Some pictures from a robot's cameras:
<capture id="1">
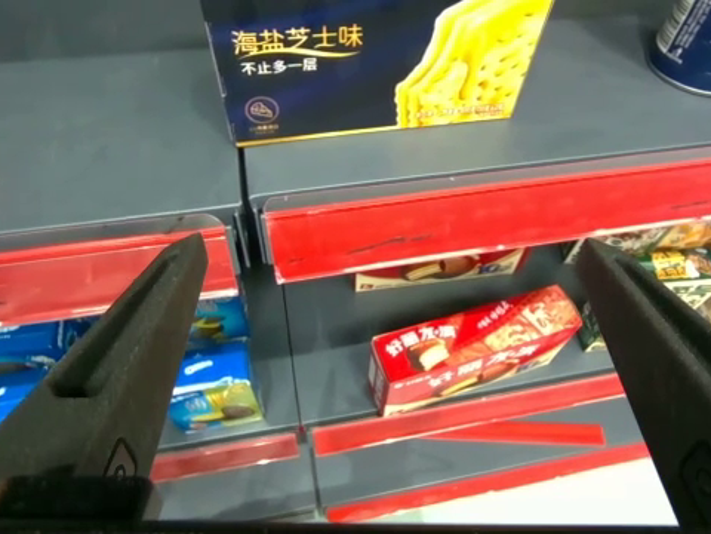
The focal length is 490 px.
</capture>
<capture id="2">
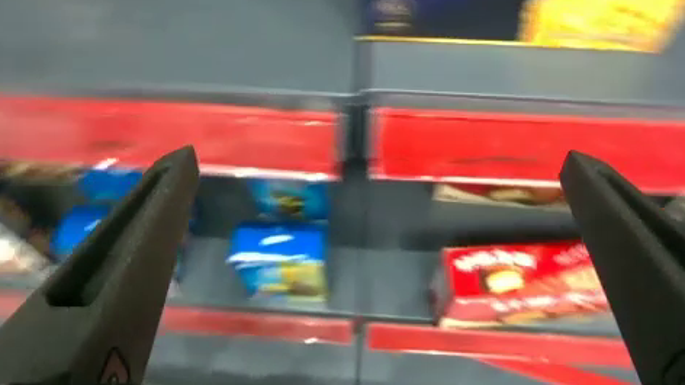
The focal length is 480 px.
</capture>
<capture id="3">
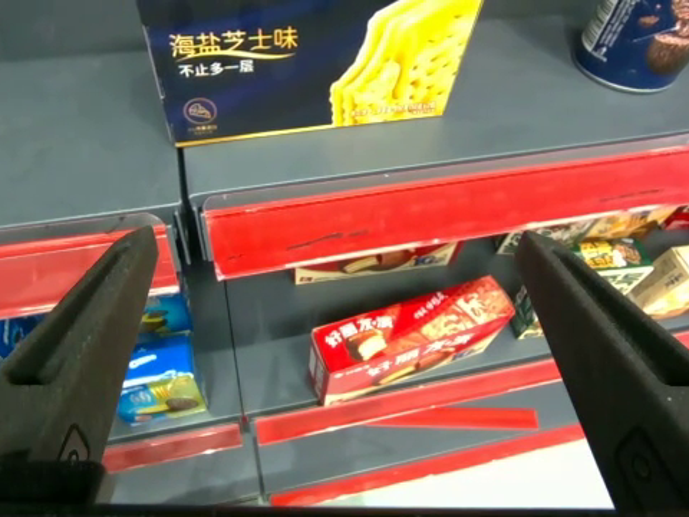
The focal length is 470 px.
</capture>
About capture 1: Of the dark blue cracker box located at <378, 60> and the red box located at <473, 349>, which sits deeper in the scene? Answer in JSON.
{"answer": "red box"}
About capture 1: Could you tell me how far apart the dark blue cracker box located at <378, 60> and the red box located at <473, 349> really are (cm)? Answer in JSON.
{"answer_cm": 34.0}
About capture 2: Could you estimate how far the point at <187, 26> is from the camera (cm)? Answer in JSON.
{"answer_cm": 24.0}
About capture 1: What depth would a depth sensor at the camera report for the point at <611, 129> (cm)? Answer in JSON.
{"answer_cm": 25.1}
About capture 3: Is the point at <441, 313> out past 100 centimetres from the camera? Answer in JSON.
{"answer": false}
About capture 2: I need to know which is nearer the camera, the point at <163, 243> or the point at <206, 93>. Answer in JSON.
{"answer": "point at <163, 243>"}
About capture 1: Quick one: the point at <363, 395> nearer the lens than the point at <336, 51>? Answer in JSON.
{"answer": false}
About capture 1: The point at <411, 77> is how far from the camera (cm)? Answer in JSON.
{"answer_cm": 22.0}
